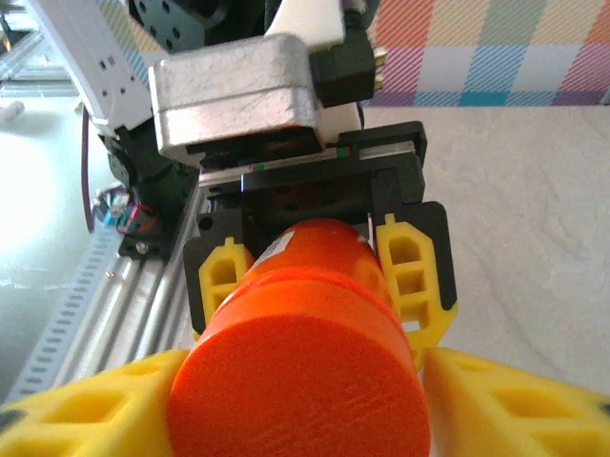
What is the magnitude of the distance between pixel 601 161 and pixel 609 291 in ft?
0.789

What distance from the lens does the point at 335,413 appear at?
0.217 ft

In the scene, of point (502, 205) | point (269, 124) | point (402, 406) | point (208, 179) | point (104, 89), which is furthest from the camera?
point (502, 205)

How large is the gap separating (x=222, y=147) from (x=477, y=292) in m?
0.411

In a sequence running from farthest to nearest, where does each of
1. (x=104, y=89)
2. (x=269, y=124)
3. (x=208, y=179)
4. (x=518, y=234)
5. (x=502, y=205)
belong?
1. (x=502, y=205)
2. (x=518, y=234)
3. (x=104, y=89)
4. (x=208, y=179)
5. (x=269, y=124)

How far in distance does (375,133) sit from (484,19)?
2.031 feet

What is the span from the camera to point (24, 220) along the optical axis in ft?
1.762

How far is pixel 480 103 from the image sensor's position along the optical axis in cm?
73.0

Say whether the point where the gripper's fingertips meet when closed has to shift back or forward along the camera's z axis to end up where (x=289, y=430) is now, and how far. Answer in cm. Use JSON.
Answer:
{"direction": "back", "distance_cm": 2.6}

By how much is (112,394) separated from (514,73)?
80.9 cm

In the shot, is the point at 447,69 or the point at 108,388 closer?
the point at 108,388

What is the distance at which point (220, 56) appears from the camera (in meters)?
0.090

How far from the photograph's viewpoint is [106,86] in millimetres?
375

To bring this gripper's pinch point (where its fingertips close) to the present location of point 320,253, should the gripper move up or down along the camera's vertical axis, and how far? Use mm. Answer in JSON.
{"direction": "up", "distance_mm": 29}

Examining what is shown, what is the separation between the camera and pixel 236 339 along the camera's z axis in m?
0.065

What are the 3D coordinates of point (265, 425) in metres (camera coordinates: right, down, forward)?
(-0.006, 0.035, 0.067)

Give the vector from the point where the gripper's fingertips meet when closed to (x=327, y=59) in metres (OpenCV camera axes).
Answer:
(0.005, -0.079, 0.003)

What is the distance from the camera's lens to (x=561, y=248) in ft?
1.505

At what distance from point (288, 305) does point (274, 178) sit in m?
0.090

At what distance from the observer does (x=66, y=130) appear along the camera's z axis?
2.203 feet

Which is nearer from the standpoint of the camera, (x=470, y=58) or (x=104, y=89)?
(x=104, y=89)

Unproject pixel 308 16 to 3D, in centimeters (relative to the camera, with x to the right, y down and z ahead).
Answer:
(0.2, -5.5, 9.6)

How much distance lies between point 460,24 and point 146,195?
22.48 inches

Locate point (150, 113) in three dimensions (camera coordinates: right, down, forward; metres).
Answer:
(-0.167, -0.129, 0.414)

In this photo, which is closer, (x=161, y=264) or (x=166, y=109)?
(x=166, y=109)

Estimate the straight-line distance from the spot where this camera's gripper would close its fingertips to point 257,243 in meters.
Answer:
0.074

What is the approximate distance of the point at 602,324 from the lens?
1.300 ft
